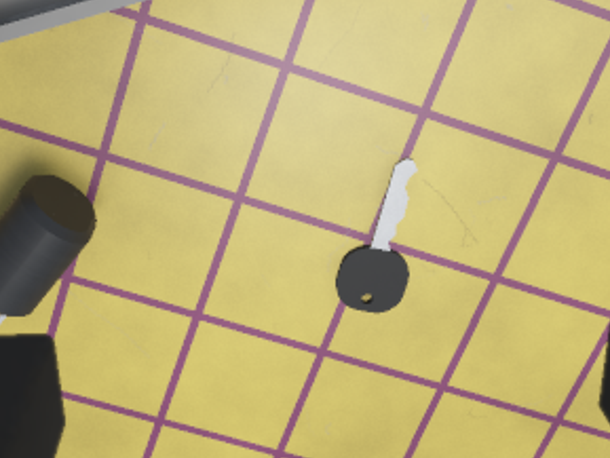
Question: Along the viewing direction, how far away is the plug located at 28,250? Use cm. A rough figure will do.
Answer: ~27 cm.

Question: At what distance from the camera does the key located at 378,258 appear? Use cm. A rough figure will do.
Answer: ~32 cm.

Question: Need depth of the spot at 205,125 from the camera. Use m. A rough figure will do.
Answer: ~0.30 m.

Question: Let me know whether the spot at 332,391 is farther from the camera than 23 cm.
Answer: Yes.

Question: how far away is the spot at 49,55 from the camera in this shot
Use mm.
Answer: ~288 mm.

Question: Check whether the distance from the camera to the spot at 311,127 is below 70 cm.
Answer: Yes.

